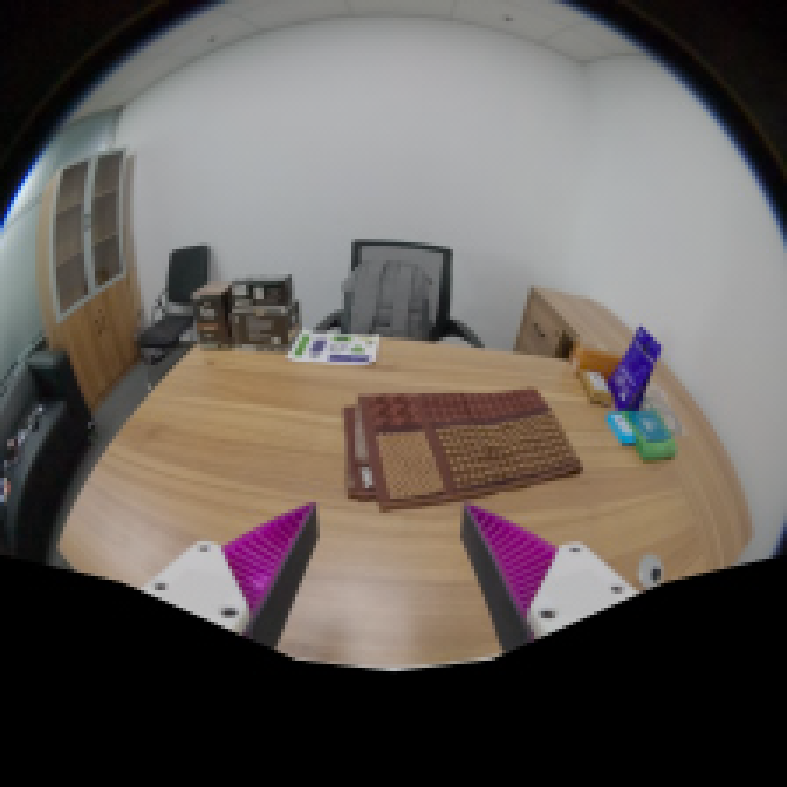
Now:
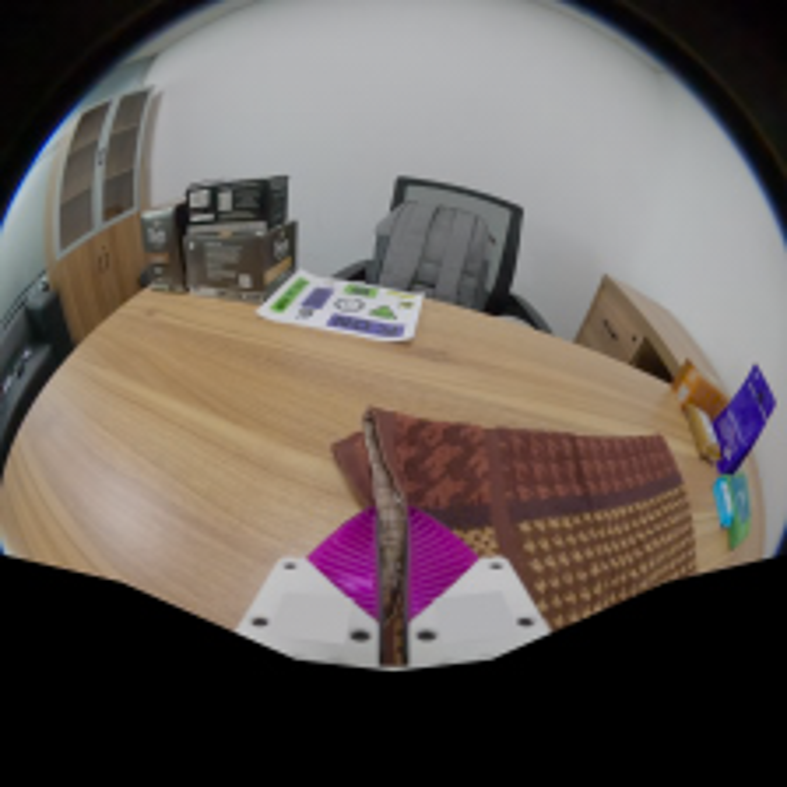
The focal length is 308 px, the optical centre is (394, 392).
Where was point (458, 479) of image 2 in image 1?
[403, 415]
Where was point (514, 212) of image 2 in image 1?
[445, 254]
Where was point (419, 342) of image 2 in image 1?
[379, 363]
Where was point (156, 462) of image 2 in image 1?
[257, 432]
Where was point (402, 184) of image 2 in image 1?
[357, 246]
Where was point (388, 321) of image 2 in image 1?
[361, 353]
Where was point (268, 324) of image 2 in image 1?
[295, 364]
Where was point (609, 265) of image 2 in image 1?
[541, 275]
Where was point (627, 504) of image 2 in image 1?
[501, 421]
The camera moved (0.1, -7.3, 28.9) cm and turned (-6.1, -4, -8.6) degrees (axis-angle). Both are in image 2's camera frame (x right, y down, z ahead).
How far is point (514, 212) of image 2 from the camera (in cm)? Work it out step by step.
Same point in image 1: (445, 254)
Lens distortion: too large to triangulate
Depth ≈ 78.9 cm
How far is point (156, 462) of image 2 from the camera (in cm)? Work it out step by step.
Same point in image 1: (257, 432)
Lens distortion: too large to triangulate
Depth ≈ 18.7 cm
